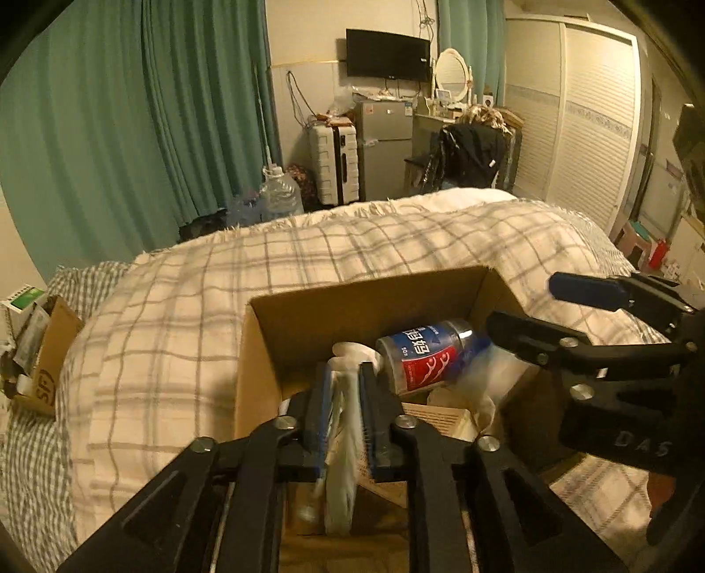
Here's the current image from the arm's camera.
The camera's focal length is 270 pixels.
the spot at pixel 264,437 depth (from camera) - 6.9 cm.
depth reading for the spot at pixel 467,159 - 109.4 cm.
the spot at pixel 251,184 depth from viewpoint - 195.5 cm.
camera depth of the spot at pixel 296,303 - 21.2 cm.
the spot at pixel 296,303–the spot at pixel 467,159 distance - 129.9 cm.
distance from camera to the spot at pixel 255,380 - 18.2 cm.
estimated depth of the spot at pixel 212,169 - 177.3 cm.
